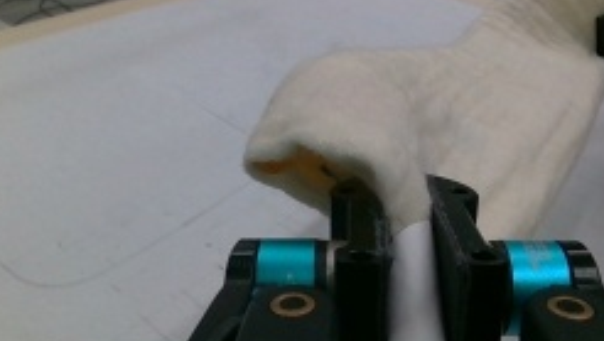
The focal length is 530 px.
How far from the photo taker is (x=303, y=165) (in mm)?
134

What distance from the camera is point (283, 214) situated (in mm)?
271

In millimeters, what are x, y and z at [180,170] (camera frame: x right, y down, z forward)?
(-65, 0, 295)

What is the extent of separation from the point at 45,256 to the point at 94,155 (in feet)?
0.246

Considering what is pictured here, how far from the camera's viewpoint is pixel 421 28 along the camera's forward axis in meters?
0.477

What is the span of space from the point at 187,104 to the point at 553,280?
300 millimetres

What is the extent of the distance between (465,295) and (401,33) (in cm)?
41.6

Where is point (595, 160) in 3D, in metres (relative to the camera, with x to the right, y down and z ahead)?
(0.188, -0.007, 0.326)

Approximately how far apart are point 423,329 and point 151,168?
0.774ft

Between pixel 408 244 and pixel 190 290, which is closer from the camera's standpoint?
pixel 408 244

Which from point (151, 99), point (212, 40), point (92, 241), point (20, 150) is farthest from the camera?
point (212, 40)

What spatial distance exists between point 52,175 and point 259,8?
26.2 cm

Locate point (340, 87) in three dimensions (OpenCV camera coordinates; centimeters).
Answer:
(1.1, -2.4, 15.7)

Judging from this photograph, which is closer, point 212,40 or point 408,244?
point 408,244

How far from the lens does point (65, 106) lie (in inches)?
13.39

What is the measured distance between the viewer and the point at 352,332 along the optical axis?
0.080 metres

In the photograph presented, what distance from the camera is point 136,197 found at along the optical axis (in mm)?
276

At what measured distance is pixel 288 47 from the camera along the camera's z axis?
42.5cm

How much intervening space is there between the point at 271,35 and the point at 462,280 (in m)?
0.389

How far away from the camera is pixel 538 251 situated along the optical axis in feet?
0.265

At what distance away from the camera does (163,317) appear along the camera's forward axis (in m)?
0.218

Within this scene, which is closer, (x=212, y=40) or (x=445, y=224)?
(x=445, y=224)

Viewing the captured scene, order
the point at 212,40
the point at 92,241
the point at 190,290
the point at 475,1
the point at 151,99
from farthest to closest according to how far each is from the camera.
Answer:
the point at 475,1, the point at 212,40, the point at 151,99, the point at 92,241, the point at 190,290
